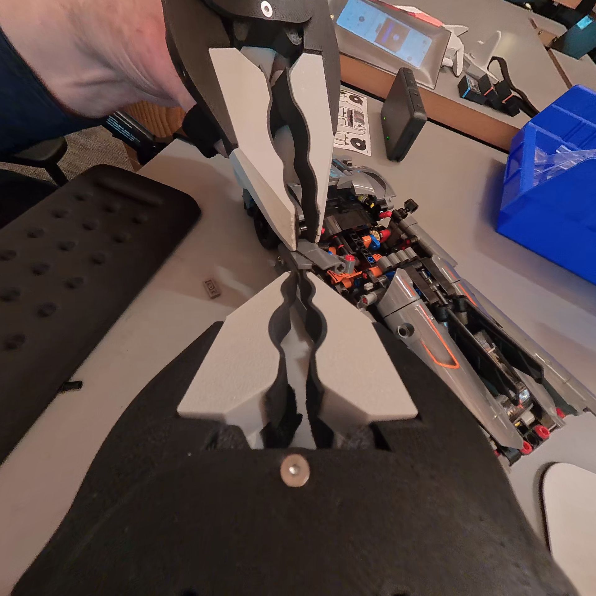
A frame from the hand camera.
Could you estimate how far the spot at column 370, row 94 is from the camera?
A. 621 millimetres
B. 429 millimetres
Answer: B. 429 millimetres
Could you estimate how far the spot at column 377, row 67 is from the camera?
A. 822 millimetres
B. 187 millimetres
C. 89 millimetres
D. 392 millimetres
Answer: D. 392 millimetres
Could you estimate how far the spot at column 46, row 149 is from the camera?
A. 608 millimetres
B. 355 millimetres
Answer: B. 355 millimetres
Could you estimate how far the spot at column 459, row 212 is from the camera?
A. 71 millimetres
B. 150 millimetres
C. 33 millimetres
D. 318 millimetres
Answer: D. 318 millimetres
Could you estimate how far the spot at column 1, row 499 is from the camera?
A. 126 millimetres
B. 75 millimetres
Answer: A. 126 millimetres
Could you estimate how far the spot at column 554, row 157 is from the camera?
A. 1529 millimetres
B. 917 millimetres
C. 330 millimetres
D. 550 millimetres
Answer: C. 330 millimetres
